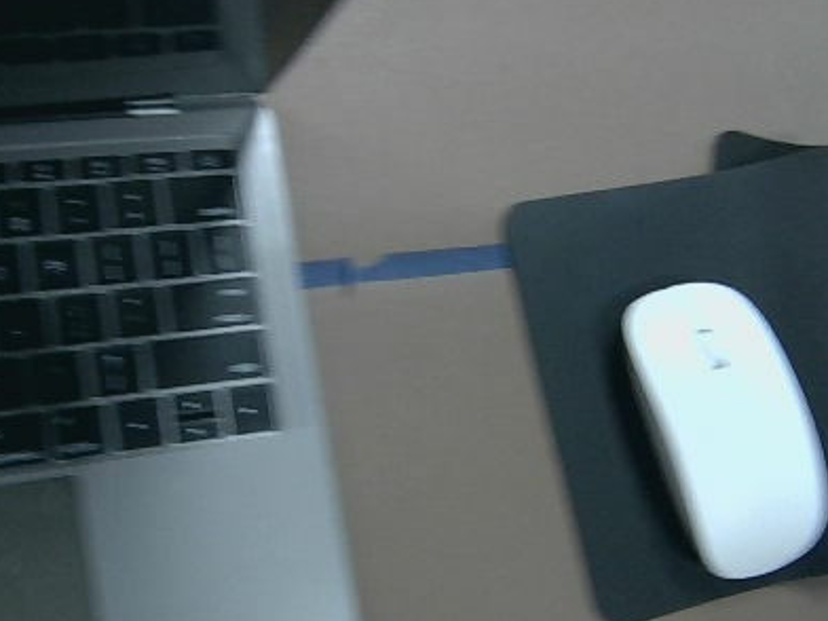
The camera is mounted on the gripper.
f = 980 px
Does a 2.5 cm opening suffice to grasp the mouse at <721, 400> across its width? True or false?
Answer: False
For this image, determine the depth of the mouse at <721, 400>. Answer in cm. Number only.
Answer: 35.6
